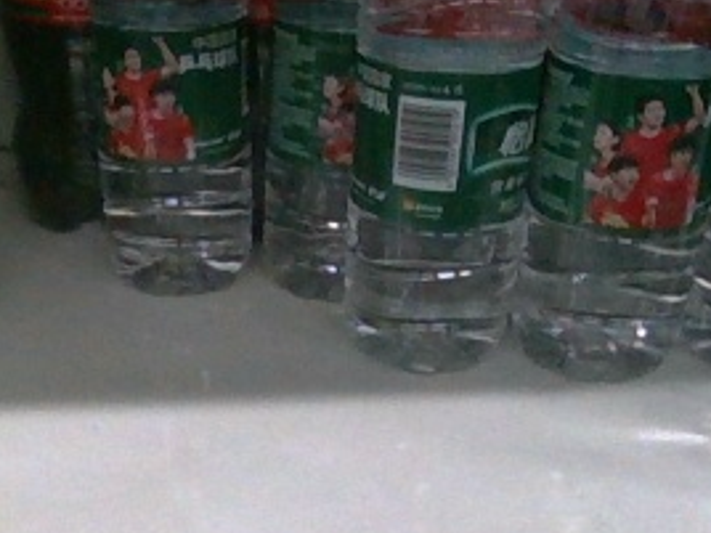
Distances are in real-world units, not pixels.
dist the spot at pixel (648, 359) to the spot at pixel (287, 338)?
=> My estimate is 13.7 cm.
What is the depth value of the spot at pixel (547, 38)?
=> It's roughly 37.0 cm from the lens.
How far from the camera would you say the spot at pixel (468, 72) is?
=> Roughly 35.8 cm.
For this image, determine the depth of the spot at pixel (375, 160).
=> Approximately 37.9 cm.
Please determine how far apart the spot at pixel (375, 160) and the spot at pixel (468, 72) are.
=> The distance is about 4.4 cm.
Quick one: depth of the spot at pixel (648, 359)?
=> Maybe 40.5 cm.
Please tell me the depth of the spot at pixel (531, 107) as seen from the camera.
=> About 37.5 cm.
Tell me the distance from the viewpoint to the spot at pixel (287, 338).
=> The depth is 42.9 cm.
